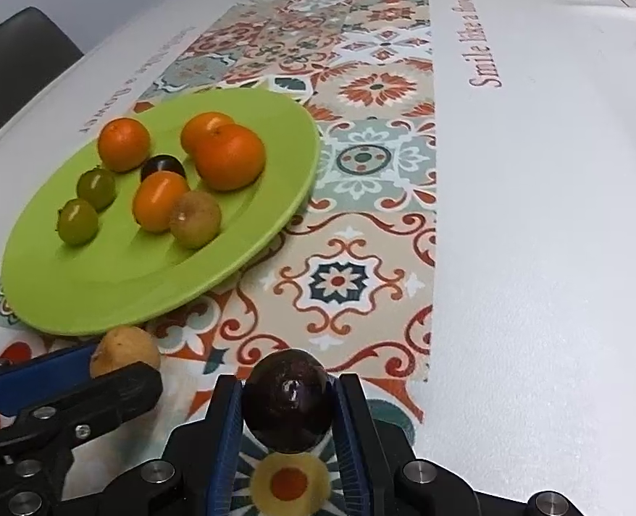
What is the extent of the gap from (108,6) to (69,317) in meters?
1.509

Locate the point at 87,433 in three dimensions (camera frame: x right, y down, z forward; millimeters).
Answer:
(-67, 51, 111)

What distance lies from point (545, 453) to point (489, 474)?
2.2cm

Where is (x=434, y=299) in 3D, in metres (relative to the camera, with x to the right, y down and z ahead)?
(0.049, 0.017, 0.182)

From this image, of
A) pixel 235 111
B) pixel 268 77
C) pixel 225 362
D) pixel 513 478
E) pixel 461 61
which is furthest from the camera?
pixel 268 77

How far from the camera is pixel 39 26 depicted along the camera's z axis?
3.015 ft

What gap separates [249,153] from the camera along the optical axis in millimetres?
236

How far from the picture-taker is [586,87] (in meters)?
0.270

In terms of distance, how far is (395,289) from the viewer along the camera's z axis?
7.47 inches

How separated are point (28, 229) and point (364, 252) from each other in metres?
0.227

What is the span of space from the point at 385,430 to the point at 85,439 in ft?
0.284

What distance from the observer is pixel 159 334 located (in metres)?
0.198

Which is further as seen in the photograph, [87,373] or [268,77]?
[268,77]

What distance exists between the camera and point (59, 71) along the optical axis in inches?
38.10

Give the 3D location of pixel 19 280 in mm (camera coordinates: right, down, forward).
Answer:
(-178, 13, 225)

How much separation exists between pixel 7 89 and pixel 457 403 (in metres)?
1.168

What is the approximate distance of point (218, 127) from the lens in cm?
26.3

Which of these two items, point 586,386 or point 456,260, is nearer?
point 586,386

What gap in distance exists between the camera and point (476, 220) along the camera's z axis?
207mm

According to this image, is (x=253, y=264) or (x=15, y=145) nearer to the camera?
(x=253, y=264)

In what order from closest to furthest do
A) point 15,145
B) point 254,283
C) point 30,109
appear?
point 254,283, point 15,145, point 30,109

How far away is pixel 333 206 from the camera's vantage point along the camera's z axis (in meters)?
0.233

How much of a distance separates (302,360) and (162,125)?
0.264 metres
